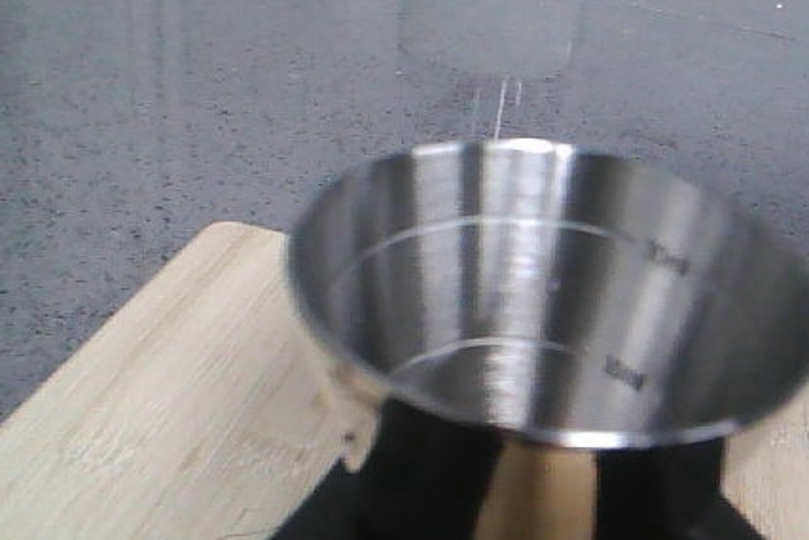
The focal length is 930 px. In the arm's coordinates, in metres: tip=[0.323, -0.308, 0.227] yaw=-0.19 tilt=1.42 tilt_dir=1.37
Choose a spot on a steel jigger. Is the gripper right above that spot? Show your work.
Steel jigger: at (554, 296)
Going straight down, the gripper lands at: (512, 492)
Gap right in the image ≈ 0.002 m
Gap up in the image ≈ 0.007 m
Image right, in the arm's axes = (cos(yaw), sin(yaw)) = (cos(-0.19), sin(-0.19)) = (0.982, -0.189)
Image up, in the arm's axes = (-sin(yaw), cos(yaw)) = (0.189, 0.982)
Move = gap right × image right + gap up × image up = 0.002 × (0.982, -0.189) + 0.007 × (0.189, 0.982) = (0.003, 0.006) m
Goal = tip + move = (0.323, -0.308) + (0.003, 0.006) = (0.326, -0.302) m
Distance to move = √(0.003² + 0.006²) = 0.007 m
Lined up (within 0.02 m)? 0.007 < 0.02, so yes
